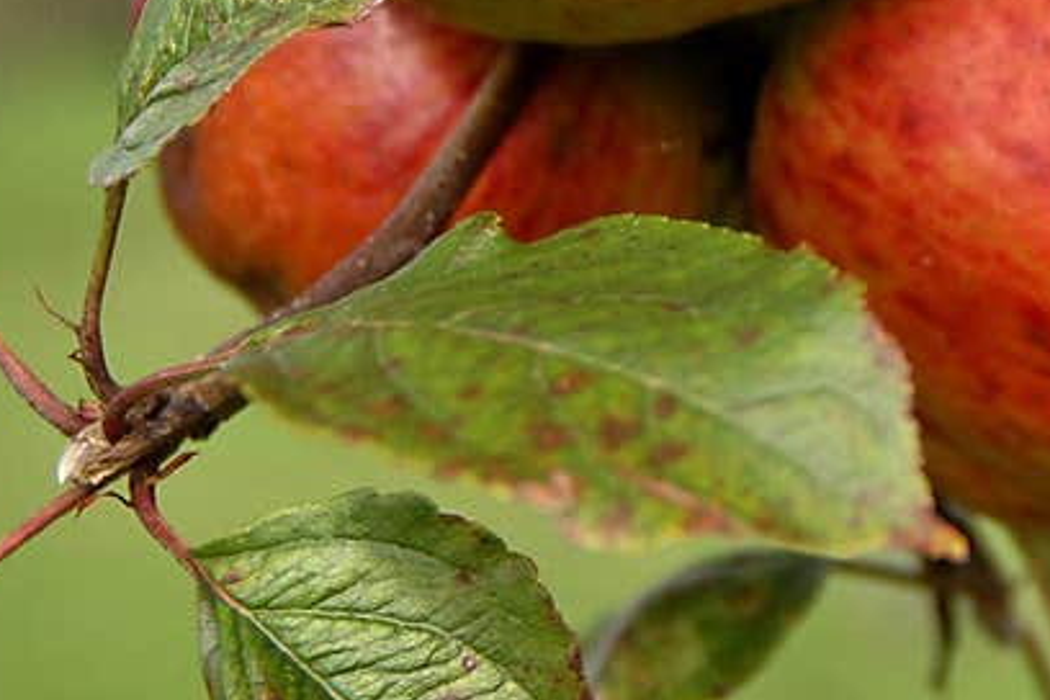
the green leaf at [621, 384] camera depth - 296 mm
closer: the spot at pixel [387, 88] or the spot at pixel [284, 618] - the spot at pixel [284, 618]
distance camera to the apple stem at [364, 266] - 331 mm
depth of the spot at pixel [1028, 99] - 367 mm
estimated depth of the spot at pixel [886, 204] - 369 mm
